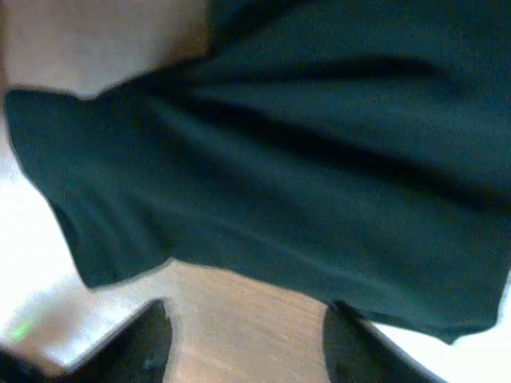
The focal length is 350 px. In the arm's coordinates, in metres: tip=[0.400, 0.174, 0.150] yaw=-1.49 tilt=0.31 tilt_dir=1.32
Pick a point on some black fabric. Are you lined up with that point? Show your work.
Black fabric: pixel (324, 161)
Spot straight below the gripper: (306, 184)
Offset right in the image: about 0.009 m
Offset up in the image: about 0.013 m
Image right, in the arm's axes = (cos(yaw), sin(yaw)) = (cos(-1.49), sin(-1.49)) = (0.081, -0.997)
Image up, in the arm's axes = (-sin(yaw), cos(yaw)) = (0.997, 0.081)
Move = offset right * image right + offset up * image up = 0.009 * (0.081, -0.997) + 0.013 * (0.997, 0.081) = (0.014, -0.008) m
New position = tip + move = (0.400, 0.174) + (0.014, -0.008) = (0.414, 0.166) m
Length of the move = sqrt(0.014^2 + (-0.008)^2) = 0.016 m
Lined up (within 0.02 m)? 0.016 < 0.02, so yes
